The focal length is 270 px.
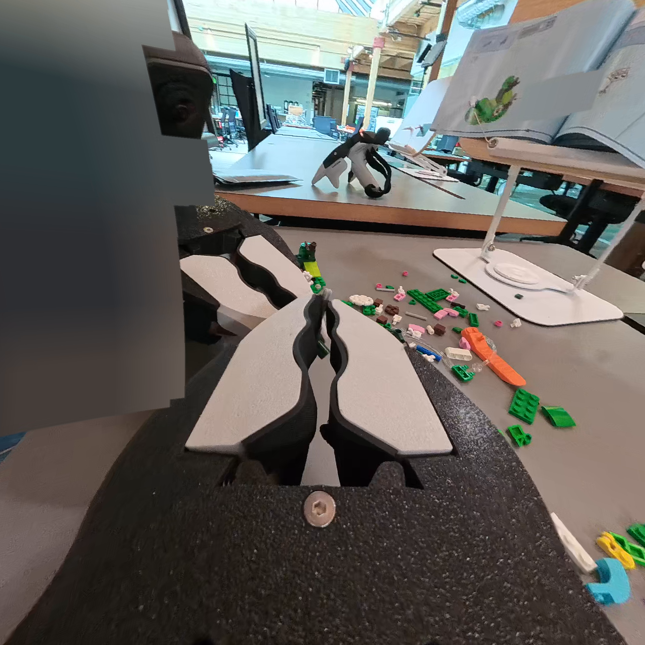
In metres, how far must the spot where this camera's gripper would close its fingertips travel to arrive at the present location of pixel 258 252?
0.066

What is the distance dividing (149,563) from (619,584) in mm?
205

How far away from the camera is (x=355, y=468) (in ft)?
0.544

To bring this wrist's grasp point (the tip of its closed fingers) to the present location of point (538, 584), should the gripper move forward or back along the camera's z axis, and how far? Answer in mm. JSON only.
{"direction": "back", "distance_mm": 102}

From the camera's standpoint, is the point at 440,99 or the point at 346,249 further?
the point at 440,99

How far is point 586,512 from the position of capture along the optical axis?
0.159 metres

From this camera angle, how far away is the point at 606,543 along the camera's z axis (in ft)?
0.468

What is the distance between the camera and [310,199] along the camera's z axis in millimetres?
508

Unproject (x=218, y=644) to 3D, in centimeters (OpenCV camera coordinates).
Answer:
(-1.4, 4.3, 3.6)

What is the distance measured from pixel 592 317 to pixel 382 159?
460 millimetres

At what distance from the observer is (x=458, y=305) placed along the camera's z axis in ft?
1.083

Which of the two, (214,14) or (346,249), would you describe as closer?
(346,249)

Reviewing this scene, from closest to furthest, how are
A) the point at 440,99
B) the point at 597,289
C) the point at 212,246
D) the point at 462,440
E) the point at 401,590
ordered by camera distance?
1. the point at 401,590
2. the point at 462,440
3. the point at 212,246
4. the point at 597,289
5. the point at 440,99

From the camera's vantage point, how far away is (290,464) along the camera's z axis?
6.42 inches

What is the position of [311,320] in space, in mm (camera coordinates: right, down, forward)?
(-5, -1, 113)

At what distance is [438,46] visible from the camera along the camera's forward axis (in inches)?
122.76

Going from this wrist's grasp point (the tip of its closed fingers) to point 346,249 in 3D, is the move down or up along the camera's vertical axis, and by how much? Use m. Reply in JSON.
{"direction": "up", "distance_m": 0.112}

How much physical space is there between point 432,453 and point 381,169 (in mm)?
634

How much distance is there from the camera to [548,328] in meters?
0.315

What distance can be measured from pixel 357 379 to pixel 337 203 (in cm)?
48.7

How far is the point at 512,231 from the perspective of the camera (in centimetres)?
57.1

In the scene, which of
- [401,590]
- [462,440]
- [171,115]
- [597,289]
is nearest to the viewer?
[401,590]

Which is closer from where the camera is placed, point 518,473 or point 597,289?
point 518,473

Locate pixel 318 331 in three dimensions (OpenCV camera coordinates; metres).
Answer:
(-0.002, 0.005, 0.136)

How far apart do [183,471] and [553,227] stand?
772 millimetres

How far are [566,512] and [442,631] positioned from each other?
187mm

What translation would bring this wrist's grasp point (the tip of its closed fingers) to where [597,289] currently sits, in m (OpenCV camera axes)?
(0.429, -0.042, 0.279)
